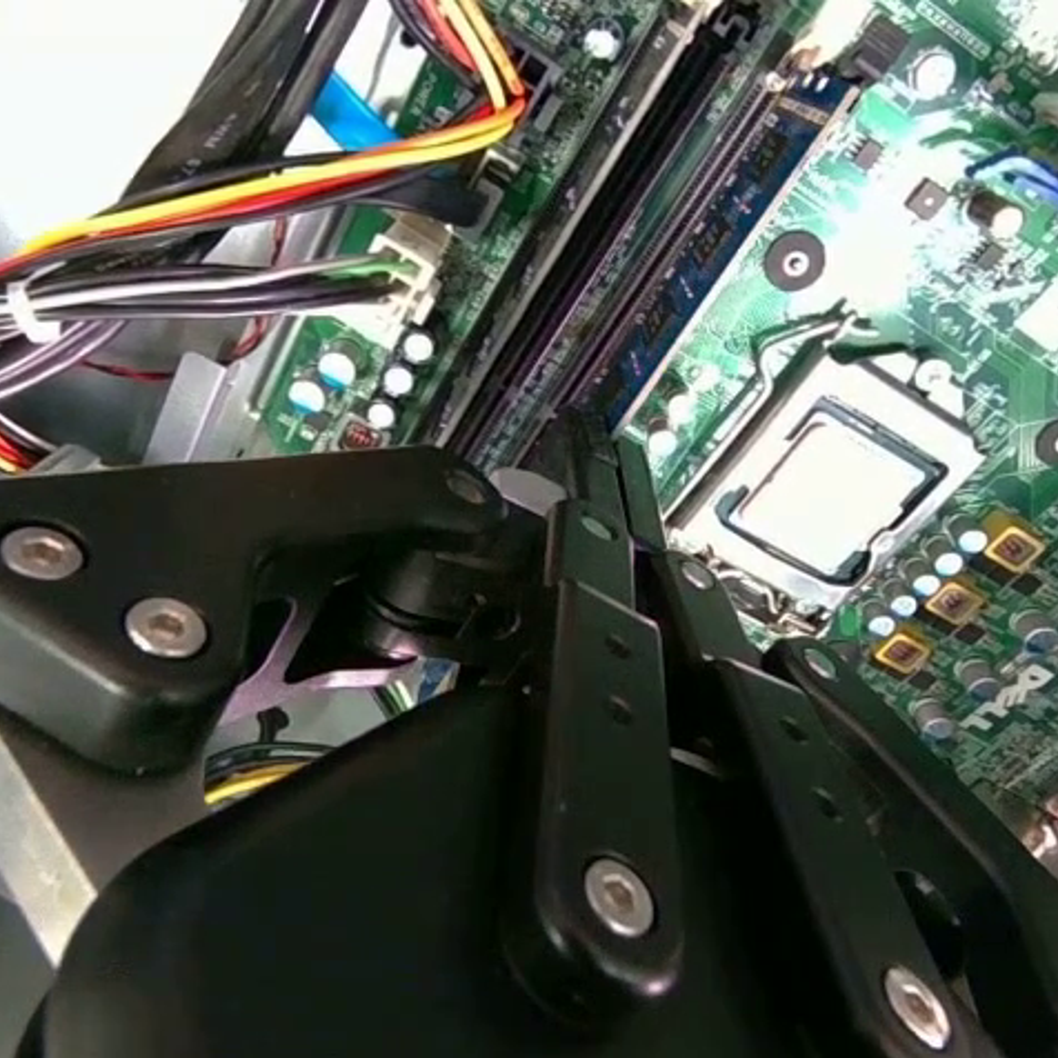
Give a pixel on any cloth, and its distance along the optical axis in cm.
I'd need a view that shows the cloth, and this one doesn't.

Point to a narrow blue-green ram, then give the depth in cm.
(736, 212), 17cm

